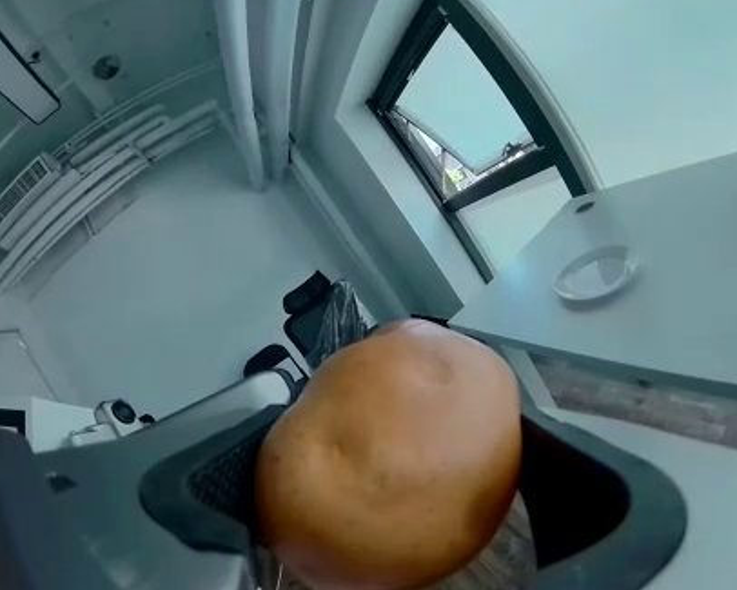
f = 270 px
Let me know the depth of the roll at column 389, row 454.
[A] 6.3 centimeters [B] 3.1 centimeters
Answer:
[A] 6.3 centimeters
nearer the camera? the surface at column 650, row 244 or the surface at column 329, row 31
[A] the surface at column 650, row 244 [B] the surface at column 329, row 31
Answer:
[A] the surface at column 650, row 244
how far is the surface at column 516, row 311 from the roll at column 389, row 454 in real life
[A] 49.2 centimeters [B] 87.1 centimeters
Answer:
[A] 49.2 centimeters
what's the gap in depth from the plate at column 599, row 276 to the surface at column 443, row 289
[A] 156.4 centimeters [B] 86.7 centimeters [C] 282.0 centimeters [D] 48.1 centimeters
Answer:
[A] 156.4 centimeters
